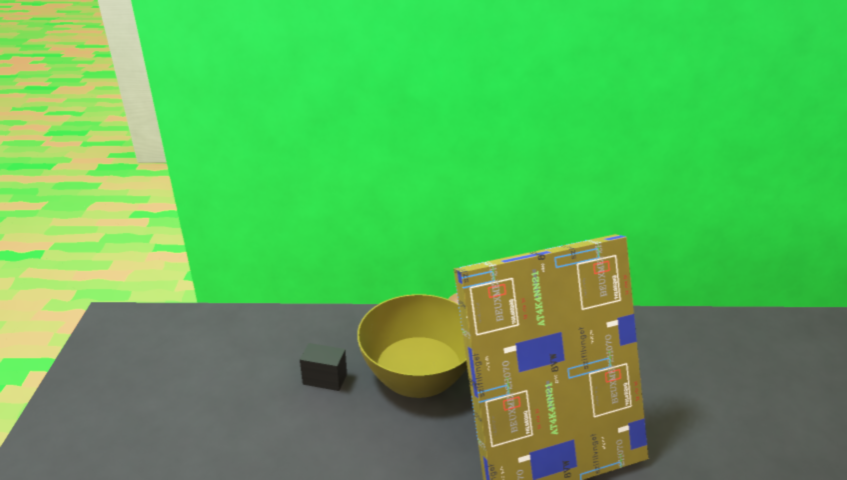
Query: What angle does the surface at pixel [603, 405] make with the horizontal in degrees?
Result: 65
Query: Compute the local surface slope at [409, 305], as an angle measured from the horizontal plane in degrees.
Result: 75
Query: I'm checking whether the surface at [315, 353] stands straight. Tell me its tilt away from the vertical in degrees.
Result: 90
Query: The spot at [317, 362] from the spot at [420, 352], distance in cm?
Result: 11
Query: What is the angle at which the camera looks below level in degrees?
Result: 34
